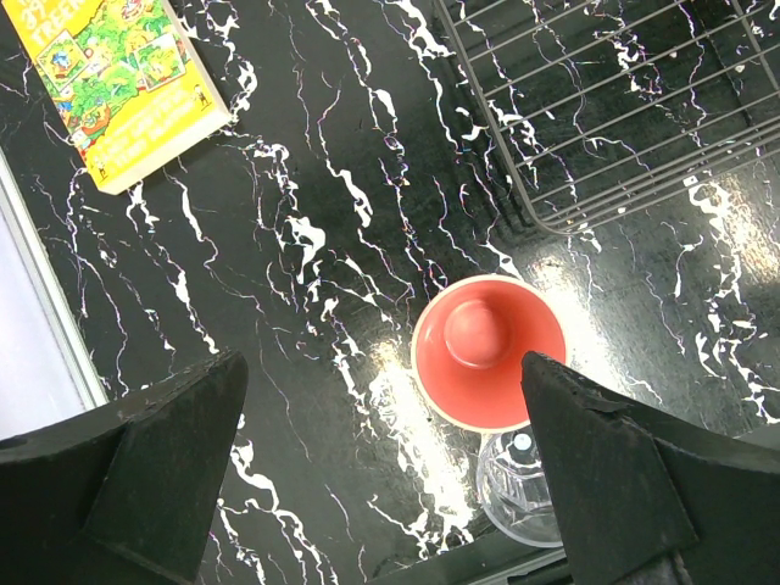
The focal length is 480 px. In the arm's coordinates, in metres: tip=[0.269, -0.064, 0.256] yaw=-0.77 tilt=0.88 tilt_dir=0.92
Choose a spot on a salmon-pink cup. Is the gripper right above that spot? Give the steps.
Salmon-pink cup: at (475, 332)
Spot straight below the gripper: (416, 334)
Offset right in the picture ≈ 0.037 m
Offset up in the picture ≈ -0.006 m
Picture right, in the arm's axes = (cos(yaw), sin(yaw)) = (cos(-0.77), sin(-0.77)) = (0.718, -0.696)
Picture up, in the arm's axes = (-sin(yaw), cos(yaw)) = (0.696, 0.718)
Move = offset right × picture right + offset up × picture up = 0.037 × (0.718, -0.696) + (-0.006) × (0.696, 0.718) = (0.022, -0.030) m
Target = tip + move = (0.269, -0.064) + (0.022, -0.030) = (0.291, -0.094) m
Length of the move = √(0.022² + (-0.030)²) = 0.037 m
Lined up (within 0.02 m)? 0.037 ≥ 0.02, so no
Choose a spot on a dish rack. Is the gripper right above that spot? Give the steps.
Dish rack: at (618, 104)
Spot straight below the gripper: (416, 334)
Offset right in the picture ≈ 0.148 m
Offset up in the picture ≈ 0.175 m
Picture right, in the arm's axes = (cos(yaw), sin(yaw)) = (cos(-0.77), sin(-0.77)) = (0.718, -0.696)
Picture up, in the arm's axes = (-sin(yaw), cos(yaw)) = (0.696, 0.718)
Move = offset right × picture right + offset up × picture up = 0.148 × (0.718, -0.696) + 0.175 × (0.696, 0.718) = (0.228, 0.023) m
Target = tip + move = (0.269, -0.064) + (0.228, 0.023) = (0.497, -0.041) m
Length of the move = √(0.228² + 0.023²) = 0.229 m
Lined up (within 0.02 m)? 0.229 ≥ 0.02, so no
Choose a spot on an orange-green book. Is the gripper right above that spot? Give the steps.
Orange-green book: at (131, 88)
Spot straight below the gripper: (416, 334)
Offset right in the picture ≈ -0.256 m
Offset up in the picture ≈ 0.198 m
Picture right, in the arm's axes = (cos(yaw), sin(yaw)) = (cos(-0.77), sin(-0.77)) = (0.718, -0.696)
Picture up, in the arm's axes = (-sin(yaw), cos(yaw)) = (0.696, 0.718)
Move = offset right × picture right + offset up × picture up = -0.256 × (0.718, -0.696) + 0.198 × (0.696, 0.718) = (-0.046, 0.320) m
Target = tip + move = (0.269, -0.064) + (-0.046, 0.320) = (0.223, 0.256) m
Length of the move = √((-0.046)² + 0.320²) = 0.323 m
Lined up (within 0.02 m)? 0.323 ≥ 0.02, so no
